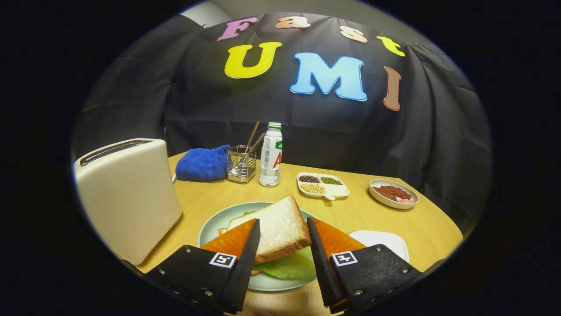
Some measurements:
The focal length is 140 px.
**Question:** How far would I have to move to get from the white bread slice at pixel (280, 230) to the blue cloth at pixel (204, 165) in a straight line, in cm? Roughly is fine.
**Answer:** About 37 cm.

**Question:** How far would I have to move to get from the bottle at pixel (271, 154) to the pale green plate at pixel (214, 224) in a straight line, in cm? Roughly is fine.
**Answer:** About 25 cm.

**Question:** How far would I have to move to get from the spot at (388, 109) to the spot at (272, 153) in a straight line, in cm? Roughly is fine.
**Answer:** About 65 cm.

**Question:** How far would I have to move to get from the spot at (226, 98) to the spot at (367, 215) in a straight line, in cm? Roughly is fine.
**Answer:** About 82 cm.

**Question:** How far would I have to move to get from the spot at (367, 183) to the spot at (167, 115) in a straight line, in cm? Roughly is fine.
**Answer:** About 128 cm.

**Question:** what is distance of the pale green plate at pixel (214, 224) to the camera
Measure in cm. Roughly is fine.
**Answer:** About 21 cm.

